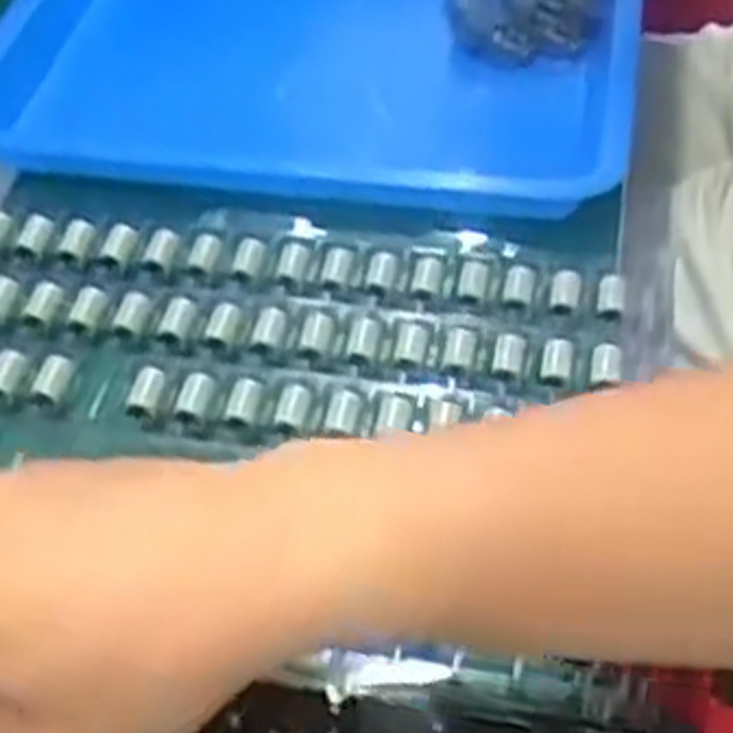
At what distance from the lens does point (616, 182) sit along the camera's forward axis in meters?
0.65

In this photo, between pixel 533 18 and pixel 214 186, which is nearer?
pixel 214 186

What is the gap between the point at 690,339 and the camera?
853 millimetres

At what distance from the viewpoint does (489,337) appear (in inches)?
22.58

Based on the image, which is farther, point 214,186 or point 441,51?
point 441,51

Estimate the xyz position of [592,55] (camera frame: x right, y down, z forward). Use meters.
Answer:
(0.123, -0.170, 0.752)

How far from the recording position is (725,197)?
902 mm

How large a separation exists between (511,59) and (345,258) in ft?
0.68

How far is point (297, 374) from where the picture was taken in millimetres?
557

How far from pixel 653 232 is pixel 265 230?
34.5cm

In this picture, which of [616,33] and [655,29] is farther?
[655,29]

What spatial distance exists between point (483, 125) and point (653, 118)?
1.132 feet

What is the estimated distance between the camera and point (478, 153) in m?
0.78

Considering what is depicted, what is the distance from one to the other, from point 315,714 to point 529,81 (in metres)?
0.42

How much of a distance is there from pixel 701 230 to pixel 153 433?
0.47 meters

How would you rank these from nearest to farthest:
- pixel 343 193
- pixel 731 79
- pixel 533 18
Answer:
1. pixel 343 193
2. pixel 533 18
3. pixel 731 79

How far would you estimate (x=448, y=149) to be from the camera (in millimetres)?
778

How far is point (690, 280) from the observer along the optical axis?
33.86 inches

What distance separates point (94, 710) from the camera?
359 millimetres

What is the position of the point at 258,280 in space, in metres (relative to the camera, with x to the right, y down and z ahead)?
(-0.047, -0.038, 0.604)

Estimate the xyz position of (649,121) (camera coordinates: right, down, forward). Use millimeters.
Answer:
(219, -191, 1071)

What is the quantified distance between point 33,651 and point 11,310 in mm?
265

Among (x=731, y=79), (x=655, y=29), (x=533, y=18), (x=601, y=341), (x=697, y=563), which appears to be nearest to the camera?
(x=697, y=563)
